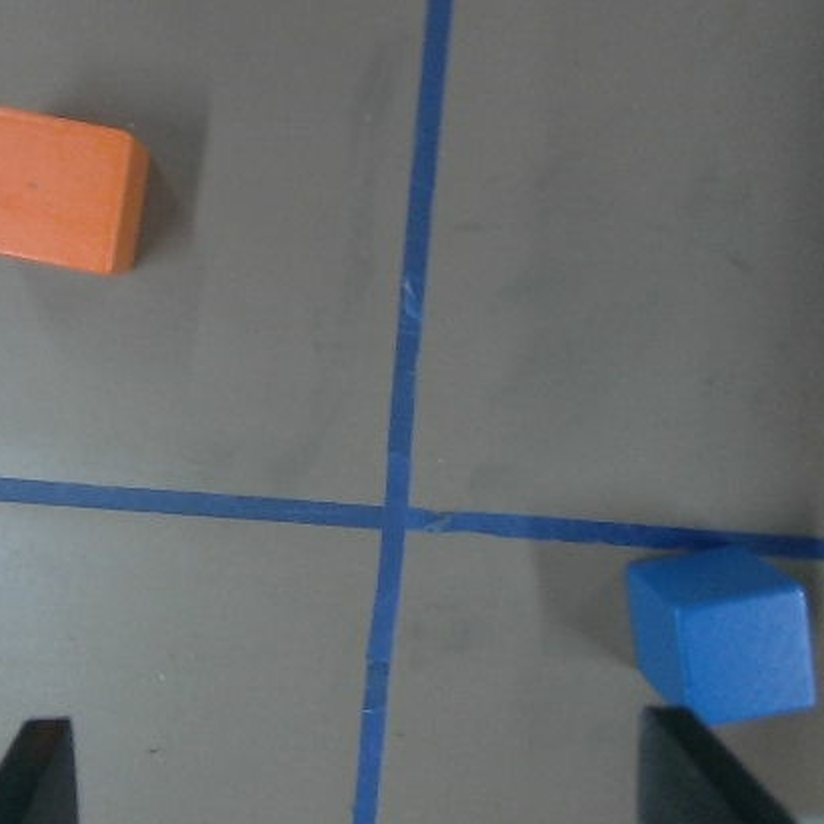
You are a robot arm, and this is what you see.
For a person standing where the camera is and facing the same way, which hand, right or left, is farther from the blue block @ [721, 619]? left
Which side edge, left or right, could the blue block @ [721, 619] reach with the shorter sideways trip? right
